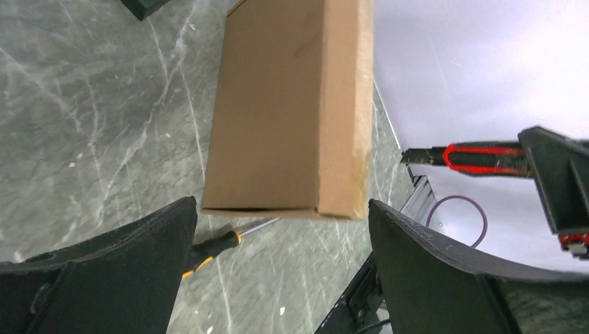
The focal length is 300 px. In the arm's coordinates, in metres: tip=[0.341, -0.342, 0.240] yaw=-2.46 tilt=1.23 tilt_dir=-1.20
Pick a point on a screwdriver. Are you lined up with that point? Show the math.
Screwdriver: pixel (205, 250)
Spot straight below the gripper: (148, 219)
Gap right in the image ~ 0.054 m
Gap up in the image ~ -0.031 m
Image right, in the arm's axes = (cos(yaw), sin(yaw)) = (cos(-2.46), sin(-2.46)) = (-0.777, -0.630)
Image up, in the arm's axes = (-sin(yaw), cos(yaw)) = (0.630, -0.777)
Move = gap right * image right + gap up * image up = 0.054 * (-0.777, -0.630) + (-0.031) * (0.630, -0.777) = (-0.061, -0.010) m
Goal = tip + move = (0.341, -0.342) + (-0.061, -0.010) = (0.280, -0.352) m
Length of the move = sqrt((-0.061)**2 + (-0.010)**2) = 0.062 m
Lined up (within 0.02 m)? 0.062 >= 0.02, so no
